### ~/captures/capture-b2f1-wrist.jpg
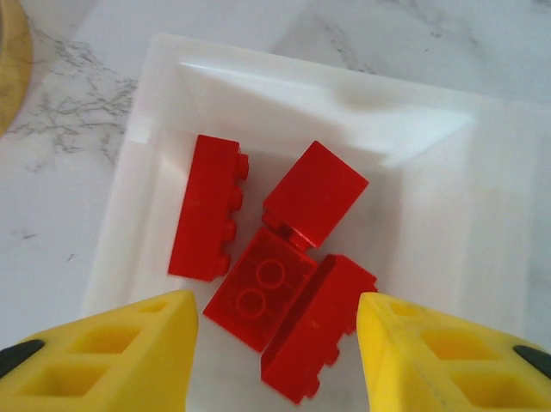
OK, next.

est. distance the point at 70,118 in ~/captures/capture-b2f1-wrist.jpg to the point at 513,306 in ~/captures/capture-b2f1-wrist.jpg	21.9 cm.
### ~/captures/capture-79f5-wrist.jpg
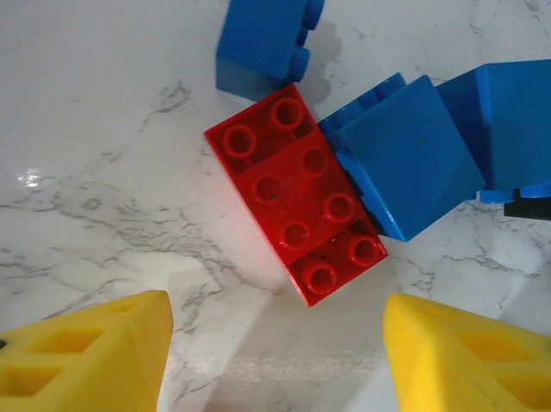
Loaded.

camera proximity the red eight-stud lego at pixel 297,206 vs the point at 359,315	The red eight-stud lego at pixel 297,206.
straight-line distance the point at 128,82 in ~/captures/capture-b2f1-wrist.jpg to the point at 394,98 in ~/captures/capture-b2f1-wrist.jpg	14.9 cm.
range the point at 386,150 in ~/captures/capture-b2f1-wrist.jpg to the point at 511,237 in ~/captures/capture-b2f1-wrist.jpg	6.1 cm.
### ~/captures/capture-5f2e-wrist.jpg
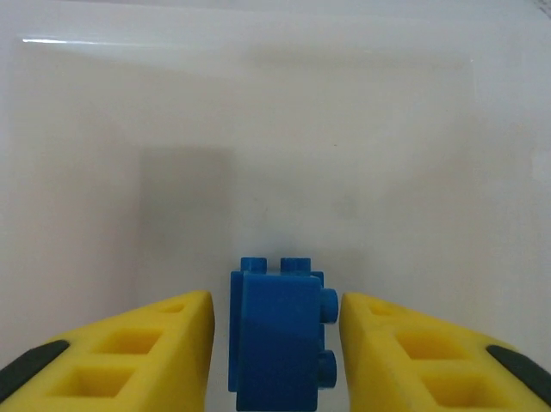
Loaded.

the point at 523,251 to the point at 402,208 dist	6.0 cm.
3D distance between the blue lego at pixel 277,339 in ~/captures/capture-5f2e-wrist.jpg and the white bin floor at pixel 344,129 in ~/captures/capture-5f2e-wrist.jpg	10.3 cm.
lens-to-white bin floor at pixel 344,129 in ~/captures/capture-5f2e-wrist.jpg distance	15.3 cm.
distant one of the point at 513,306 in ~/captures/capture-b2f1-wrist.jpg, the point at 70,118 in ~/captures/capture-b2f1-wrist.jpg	The point at 70,118 in ~/captures/capture-b2f1-wrist.jpg.
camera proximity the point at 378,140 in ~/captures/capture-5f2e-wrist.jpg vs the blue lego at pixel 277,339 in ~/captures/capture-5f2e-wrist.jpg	The blue lego at pixel 277,339 in ~/captures/capture-5f2e-wrist.jpg.
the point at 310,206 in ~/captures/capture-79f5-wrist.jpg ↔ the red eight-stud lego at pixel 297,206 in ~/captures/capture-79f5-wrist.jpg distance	0.4 cm.
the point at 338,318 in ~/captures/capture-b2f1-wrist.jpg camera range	14.3 cm.
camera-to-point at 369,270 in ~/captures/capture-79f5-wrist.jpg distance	13.0 cm.
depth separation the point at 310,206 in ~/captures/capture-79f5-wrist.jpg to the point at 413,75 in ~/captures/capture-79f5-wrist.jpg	2.6 cm.
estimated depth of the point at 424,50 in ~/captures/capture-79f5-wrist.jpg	12.9 cm.
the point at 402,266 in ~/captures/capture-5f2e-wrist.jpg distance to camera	14.8 cm.
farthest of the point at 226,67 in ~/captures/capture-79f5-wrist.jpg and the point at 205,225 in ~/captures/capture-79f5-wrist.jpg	The point at 205,225 in ~/captures/capture-79f5-wrist.jpg.
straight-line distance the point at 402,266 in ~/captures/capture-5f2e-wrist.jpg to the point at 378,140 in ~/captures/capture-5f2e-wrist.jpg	5.8 cm.
